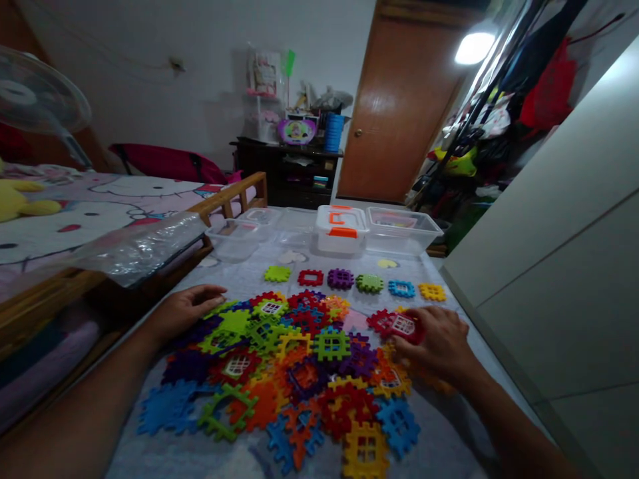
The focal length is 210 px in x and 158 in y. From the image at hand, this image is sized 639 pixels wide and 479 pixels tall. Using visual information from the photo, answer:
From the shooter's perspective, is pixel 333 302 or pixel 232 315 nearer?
pixel 232 315

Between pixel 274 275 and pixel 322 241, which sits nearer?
pixel 274 275

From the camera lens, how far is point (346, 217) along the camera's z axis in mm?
606

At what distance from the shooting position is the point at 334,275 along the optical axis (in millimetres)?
464

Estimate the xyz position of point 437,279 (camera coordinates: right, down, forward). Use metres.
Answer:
(0.307, 0.138, 0.527)

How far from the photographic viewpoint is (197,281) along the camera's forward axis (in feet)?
1.476

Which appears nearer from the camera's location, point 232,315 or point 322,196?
point 232,315

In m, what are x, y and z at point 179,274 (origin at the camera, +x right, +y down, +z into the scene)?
(-0.371, 0.121, 0.570)

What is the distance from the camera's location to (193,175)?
1180 millimetres

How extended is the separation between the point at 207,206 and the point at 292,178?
1.482 meters

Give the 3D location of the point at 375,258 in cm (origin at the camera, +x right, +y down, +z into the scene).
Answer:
(16.1, 7.1, 57.9)

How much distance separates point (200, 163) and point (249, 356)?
1.264 metres

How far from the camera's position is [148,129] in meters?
1.906

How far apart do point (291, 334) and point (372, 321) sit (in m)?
0.159

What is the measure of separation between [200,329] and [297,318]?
14.7 centimetres

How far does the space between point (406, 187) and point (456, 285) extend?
75.27 inches

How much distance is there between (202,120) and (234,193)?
1934mm

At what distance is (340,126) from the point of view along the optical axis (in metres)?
1.697

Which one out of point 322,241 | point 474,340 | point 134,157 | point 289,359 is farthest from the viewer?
point 134,157

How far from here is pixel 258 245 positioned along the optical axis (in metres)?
0.584

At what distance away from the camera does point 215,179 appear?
4.136 ft

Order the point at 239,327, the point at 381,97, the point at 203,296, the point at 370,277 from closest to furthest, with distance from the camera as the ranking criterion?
1. the point at 239,327
2. the point at 203,296
3. the point at 370,277
4. the point at 381,97

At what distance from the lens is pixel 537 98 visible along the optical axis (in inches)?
40.26
